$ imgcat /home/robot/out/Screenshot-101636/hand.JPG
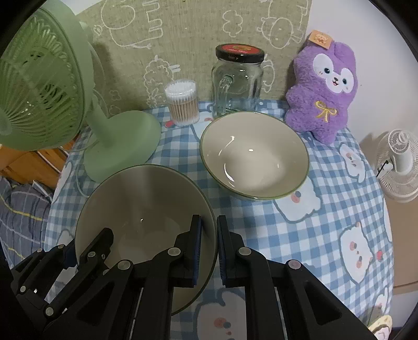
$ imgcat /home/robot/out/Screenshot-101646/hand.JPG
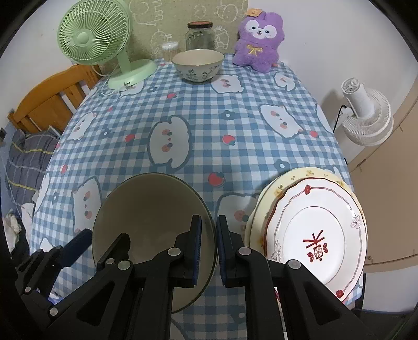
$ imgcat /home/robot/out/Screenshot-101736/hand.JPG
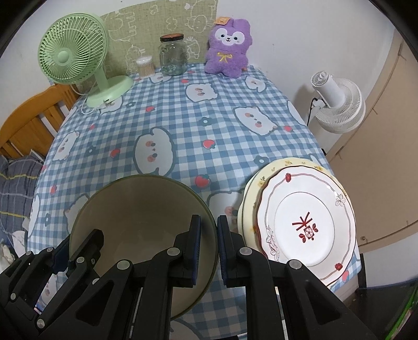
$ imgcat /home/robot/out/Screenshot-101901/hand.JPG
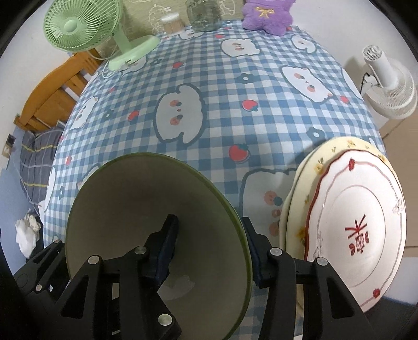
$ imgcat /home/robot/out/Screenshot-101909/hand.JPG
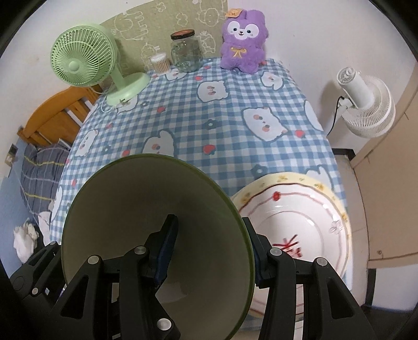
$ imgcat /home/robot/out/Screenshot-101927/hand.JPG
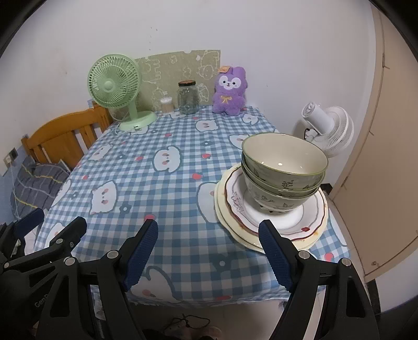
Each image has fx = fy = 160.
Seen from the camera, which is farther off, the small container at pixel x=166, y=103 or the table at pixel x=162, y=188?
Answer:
small container
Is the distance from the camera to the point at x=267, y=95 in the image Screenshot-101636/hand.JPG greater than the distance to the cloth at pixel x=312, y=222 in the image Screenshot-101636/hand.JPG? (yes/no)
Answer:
Yes.
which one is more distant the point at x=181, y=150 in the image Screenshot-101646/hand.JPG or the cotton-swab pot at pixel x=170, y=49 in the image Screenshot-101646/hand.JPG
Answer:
cotton-swab pot at pixel x=170, y=49 in the image Screenshot-101646/hand.JPG
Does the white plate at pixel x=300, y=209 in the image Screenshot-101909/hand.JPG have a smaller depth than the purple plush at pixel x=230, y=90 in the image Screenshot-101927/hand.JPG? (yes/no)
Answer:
Yes.
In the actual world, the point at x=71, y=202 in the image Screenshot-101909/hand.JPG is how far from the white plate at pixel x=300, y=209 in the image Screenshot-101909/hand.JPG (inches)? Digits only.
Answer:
19.4
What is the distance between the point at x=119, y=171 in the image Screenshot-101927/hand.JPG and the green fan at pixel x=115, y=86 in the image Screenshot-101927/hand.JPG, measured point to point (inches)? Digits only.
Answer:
11.9
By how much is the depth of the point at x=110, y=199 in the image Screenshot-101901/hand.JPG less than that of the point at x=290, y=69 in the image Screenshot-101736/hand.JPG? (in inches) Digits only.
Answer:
16.6
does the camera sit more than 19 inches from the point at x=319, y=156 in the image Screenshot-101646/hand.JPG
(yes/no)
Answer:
No.
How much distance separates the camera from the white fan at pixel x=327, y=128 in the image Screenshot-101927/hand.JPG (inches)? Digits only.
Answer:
22.9
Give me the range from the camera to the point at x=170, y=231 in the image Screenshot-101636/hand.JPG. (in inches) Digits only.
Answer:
5.8
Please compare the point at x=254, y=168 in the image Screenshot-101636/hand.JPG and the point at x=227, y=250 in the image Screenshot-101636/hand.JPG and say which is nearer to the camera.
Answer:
point at x=227, y=250 in the image Screenshot-101636/hand.JPG
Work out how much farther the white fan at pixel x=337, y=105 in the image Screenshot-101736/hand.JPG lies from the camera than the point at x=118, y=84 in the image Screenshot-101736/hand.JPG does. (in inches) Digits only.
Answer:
2.8
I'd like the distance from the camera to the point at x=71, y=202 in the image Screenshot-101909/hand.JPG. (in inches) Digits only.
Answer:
11.7
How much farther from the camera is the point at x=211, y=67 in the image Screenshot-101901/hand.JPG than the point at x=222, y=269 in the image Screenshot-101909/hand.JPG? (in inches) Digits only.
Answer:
6.2
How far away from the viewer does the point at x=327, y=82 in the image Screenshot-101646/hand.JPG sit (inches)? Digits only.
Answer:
18.6
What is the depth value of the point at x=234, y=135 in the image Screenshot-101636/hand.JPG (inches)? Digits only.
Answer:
8.2
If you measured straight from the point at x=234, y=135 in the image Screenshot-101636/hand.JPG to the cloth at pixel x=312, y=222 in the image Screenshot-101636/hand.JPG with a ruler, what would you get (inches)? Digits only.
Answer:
6.6
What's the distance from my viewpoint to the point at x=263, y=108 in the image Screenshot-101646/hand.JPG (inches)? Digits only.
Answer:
12.3
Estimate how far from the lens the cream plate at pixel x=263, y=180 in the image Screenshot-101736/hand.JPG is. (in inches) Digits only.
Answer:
8.4
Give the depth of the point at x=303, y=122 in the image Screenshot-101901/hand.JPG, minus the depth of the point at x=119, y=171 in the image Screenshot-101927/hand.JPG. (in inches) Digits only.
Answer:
-8.0
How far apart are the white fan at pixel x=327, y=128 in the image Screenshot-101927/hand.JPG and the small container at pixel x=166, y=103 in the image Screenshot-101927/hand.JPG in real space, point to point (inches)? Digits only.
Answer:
29.4
